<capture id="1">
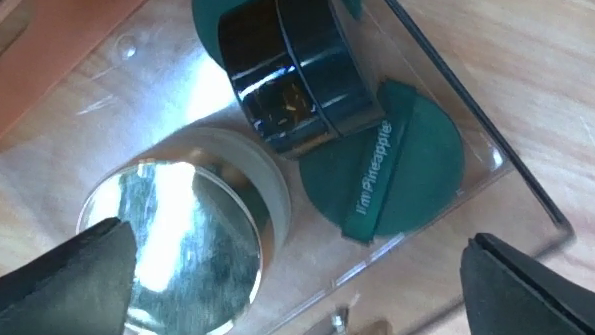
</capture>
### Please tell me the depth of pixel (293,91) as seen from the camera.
16.1 centimeters.

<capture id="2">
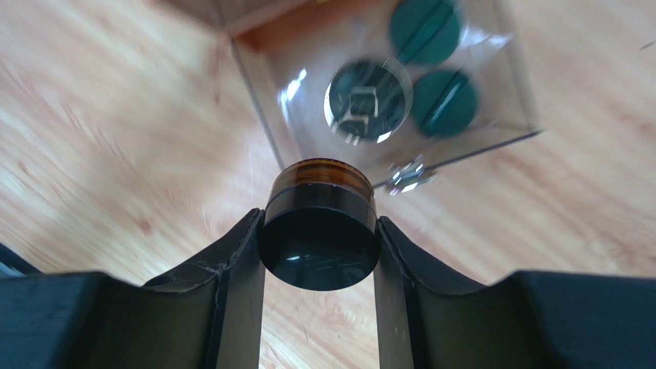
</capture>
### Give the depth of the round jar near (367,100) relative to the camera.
21.2 centimeters.

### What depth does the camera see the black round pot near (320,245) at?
12.0 centimeters.

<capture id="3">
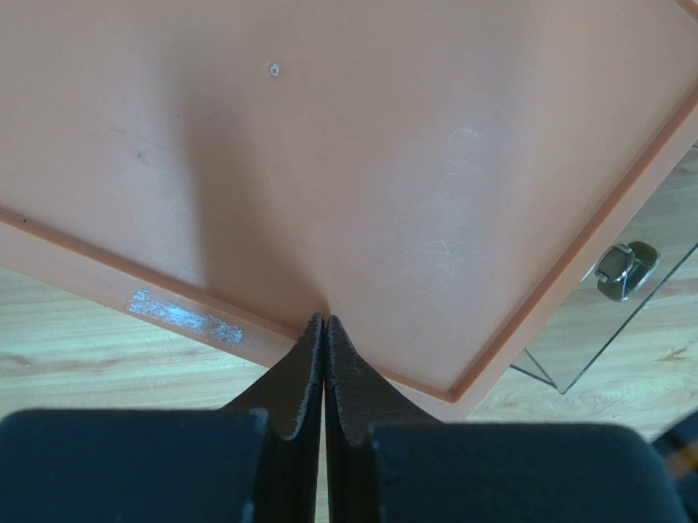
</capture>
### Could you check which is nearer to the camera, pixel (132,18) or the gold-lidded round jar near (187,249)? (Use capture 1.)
The gold-lidded round jar near (187,249).

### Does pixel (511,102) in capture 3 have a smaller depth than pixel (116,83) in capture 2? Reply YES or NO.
YES.

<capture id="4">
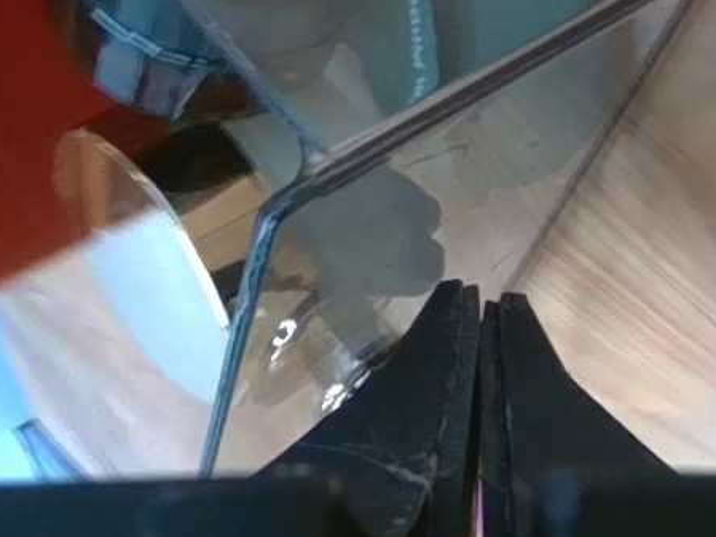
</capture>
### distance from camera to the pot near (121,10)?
16.2 centimeters.

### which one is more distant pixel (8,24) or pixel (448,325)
Pixel (8,24).

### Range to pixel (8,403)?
71.6 centimeters.

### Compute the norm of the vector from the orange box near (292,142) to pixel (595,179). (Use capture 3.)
9.0 centimeters.

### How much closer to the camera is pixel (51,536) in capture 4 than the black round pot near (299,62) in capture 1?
12.3 centimeters.

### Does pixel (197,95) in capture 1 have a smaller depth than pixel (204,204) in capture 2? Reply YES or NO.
YES.

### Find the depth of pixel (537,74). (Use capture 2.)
24.9 centimeters.

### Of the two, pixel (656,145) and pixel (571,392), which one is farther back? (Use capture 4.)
Pixel (656,145).

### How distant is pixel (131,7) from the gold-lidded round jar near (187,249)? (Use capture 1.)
9.3 centimeters.

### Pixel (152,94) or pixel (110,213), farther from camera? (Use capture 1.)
Pixel (152,94).

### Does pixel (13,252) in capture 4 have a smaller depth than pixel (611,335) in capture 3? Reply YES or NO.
YES.

